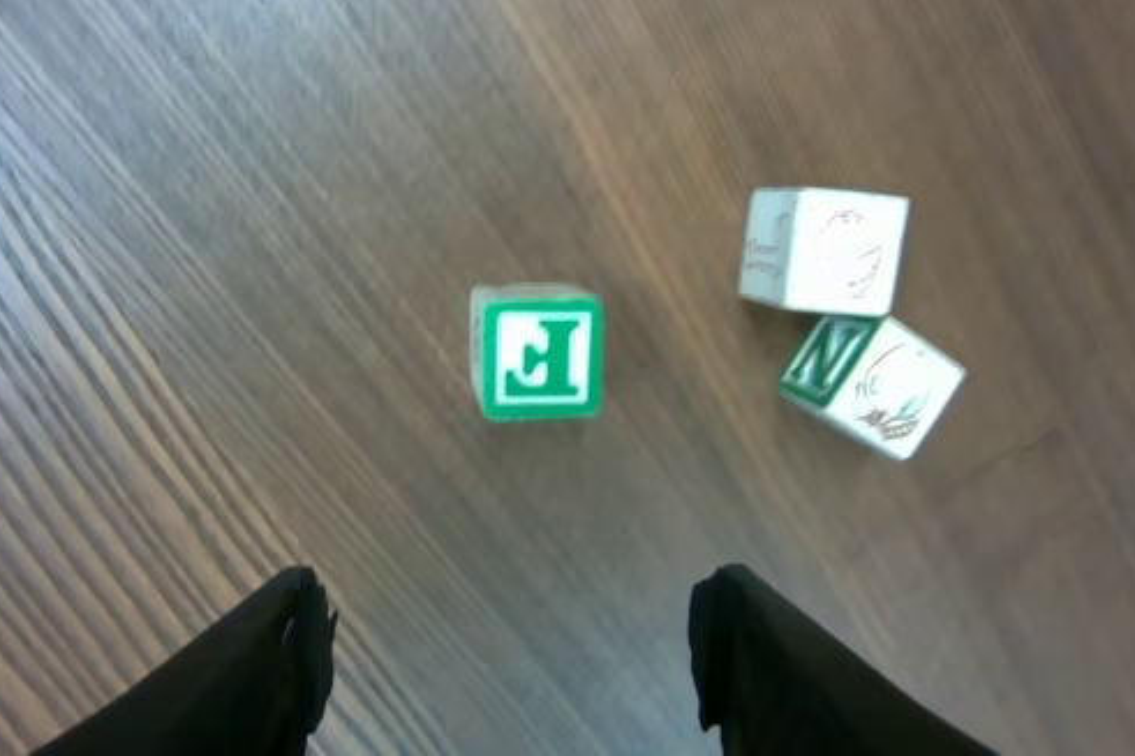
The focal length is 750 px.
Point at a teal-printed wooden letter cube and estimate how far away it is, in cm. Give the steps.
Pixel: (537, 324)
Opposite edges: (472, 352), (602, 352)
Apparent size = 602 − 472 = 130 px
Real size ≈ 3.1 cm
Depth = focal length × real size / apparent size = 750 × 3.1 / 130 = 17.9 cm
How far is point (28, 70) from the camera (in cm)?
18.1
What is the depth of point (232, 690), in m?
0.07
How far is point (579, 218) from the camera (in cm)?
20.6
